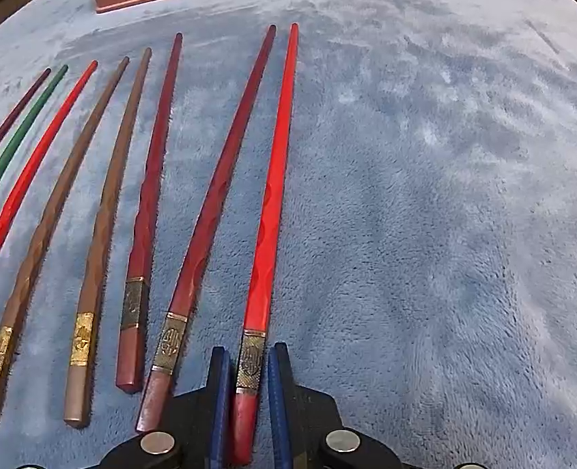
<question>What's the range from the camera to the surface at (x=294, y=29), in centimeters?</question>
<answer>24.5 centimeters</answer>
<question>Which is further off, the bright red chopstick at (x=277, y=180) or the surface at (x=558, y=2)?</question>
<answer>The surface at (x=558, y=2)</answer>
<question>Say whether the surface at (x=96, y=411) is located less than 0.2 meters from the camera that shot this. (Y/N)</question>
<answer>Y</answer>
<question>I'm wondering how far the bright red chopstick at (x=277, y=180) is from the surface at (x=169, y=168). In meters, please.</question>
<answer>0.051 meters</answer>
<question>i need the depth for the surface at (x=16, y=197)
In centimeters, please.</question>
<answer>17.9 centimeters</answer>
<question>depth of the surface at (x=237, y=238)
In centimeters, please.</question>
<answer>15.0 centimeters</answer>
